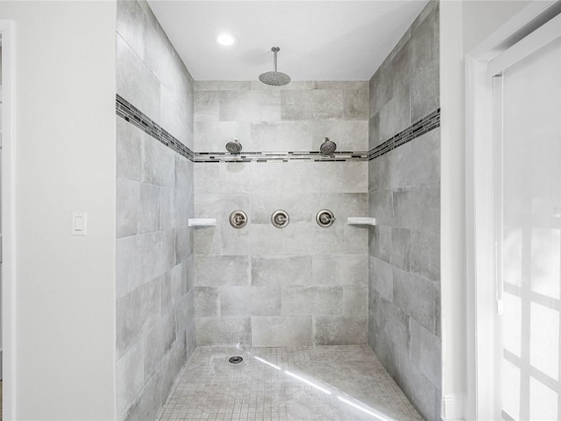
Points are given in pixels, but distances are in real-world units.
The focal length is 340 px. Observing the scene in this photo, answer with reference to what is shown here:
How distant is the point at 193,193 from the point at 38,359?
69.4 inches

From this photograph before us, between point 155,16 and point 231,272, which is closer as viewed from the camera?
point 155,16

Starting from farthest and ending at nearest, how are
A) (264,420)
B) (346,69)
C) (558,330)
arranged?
(346,69) → (264,420) → (558,330)

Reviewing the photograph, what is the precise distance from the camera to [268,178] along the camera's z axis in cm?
311

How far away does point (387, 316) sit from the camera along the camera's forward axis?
8.76 feet

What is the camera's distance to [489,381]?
1.77 metres

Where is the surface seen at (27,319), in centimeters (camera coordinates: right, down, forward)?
(-116, 50, 153)

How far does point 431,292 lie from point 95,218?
180 cm

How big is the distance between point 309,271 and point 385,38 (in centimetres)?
196

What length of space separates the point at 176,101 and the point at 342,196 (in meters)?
1.63

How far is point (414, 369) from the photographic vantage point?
2191 millimetres

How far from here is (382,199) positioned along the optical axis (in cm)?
278

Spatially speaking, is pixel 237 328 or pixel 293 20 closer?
pixel 293 20

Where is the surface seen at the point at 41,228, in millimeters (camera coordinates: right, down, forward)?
(-1087, 83, 1529)

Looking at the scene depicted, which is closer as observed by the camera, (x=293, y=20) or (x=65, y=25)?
(x=65, y=25)

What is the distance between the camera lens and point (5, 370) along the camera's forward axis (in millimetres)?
1522

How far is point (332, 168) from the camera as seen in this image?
3.14 meters

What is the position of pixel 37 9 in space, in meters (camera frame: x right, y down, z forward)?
(-1.11, -0.91, 1.52)

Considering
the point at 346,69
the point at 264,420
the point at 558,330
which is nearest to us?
the point at 558,330

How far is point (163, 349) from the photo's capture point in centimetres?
220

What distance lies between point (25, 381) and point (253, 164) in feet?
7.13

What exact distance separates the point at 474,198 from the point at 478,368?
86 centimetres

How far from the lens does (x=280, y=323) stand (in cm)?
313
